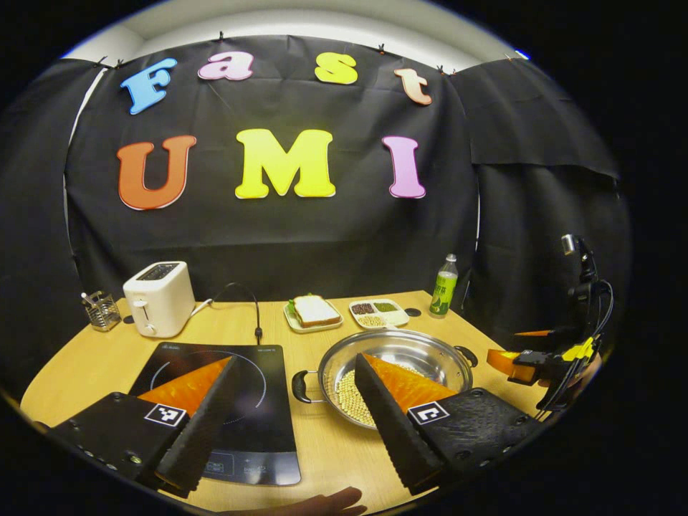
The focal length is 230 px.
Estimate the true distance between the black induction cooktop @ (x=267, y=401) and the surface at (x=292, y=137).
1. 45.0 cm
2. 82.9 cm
2
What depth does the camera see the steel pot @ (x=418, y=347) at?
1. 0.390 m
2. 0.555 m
1
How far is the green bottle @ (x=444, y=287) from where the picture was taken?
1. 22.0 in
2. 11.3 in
1
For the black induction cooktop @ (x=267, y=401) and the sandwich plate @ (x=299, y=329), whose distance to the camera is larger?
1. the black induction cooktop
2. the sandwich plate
2
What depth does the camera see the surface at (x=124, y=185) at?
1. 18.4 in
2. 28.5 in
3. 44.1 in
1
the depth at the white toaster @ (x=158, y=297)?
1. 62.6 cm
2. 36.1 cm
2
